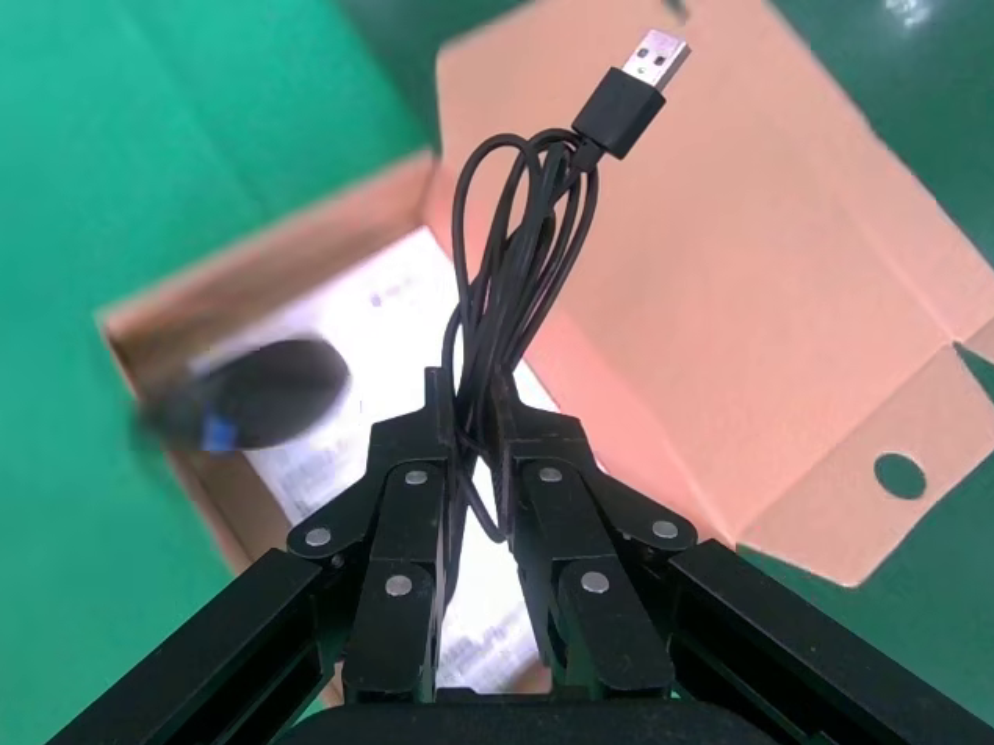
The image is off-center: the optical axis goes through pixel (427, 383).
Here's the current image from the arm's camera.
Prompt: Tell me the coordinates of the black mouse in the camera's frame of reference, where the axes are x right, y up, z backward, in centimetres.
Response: -8.9, -1.2, -32.6

